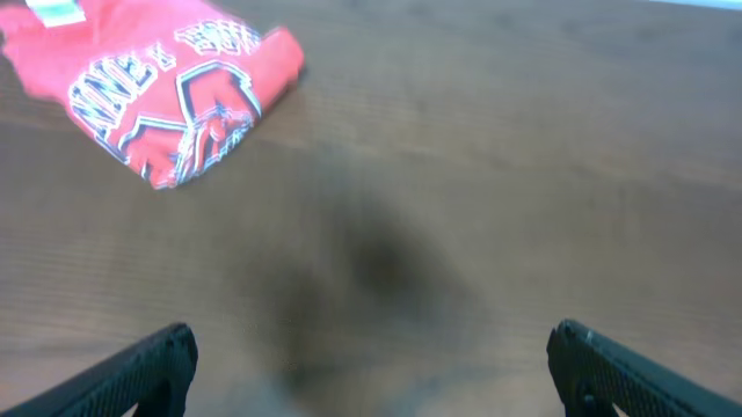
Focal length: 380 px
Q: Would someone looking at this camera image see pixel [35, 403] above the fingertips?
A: No.
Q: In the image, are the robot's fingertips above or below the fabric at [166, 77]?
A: In the image, the robot's fingertips are below the fabric at [166, 77].
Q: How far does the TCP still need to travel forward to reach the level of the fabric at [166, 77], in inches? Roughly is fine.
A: Approx. 10 inches.
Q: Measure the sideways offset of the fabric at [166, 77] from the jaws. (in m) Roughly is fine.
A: That's 0.18 metres to the left.
